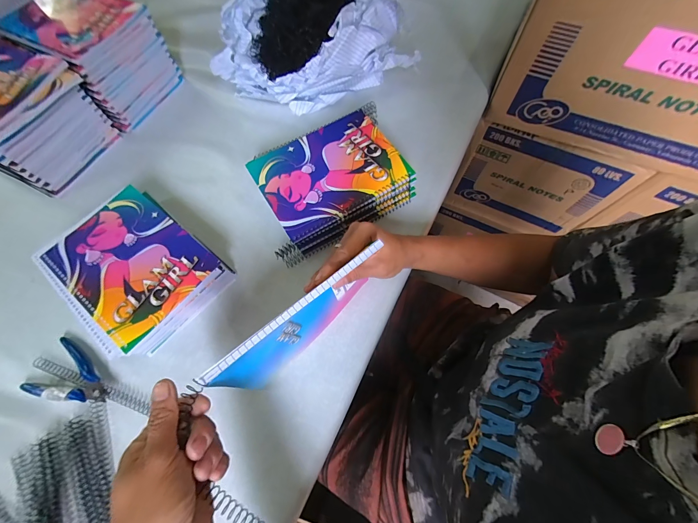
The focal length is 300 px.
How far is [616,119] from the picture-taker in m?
0.47

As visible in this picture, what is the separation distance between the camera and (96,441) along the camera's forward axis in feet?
1.14

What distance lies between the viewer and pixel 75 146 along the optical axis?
48.7 cm

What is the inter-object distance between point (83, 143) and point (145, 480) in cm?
55.3

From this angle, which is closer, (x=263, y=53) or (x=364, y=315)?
(x=364, y=315)

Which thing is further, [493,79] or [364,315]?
[493,79]

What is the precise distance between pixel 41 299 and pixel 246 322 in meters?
0.30

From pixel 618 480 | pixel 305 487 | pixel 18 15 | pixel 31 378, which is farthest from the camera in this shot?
pixel 18 15

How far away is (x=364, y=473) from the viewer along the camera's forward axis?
0.44 m

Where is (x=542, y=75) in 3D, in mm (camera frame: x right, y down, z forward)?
(307, -294, 468)

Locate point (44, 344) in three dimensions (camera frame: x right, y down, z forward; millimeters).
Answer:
(-408, 111, 396)

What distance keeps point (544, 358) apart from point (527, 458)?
0.262ft

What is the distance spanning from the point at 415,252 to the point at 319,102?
0.35 metres

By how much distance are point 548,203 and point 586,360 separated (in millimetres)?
605

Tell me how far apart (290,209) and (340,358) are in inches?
8.16

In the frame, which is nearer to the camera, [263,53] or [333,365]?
[333,365]

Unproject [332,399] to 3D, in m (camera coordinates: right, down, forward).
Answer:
(-0.020, 0.168, 0.361)

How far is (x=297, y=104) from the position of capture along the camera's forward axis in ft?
1.69

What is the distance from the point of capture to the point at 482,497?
0.734 ft

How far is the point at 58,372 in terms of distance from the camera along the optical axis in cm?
37.8

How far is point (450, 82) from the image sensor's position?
21.79 inches

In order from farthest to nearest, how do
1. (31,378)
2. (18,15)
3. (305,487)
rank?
(18,15)
(31,378)
(305,487)

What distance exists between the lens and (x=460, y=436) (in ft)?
0.92
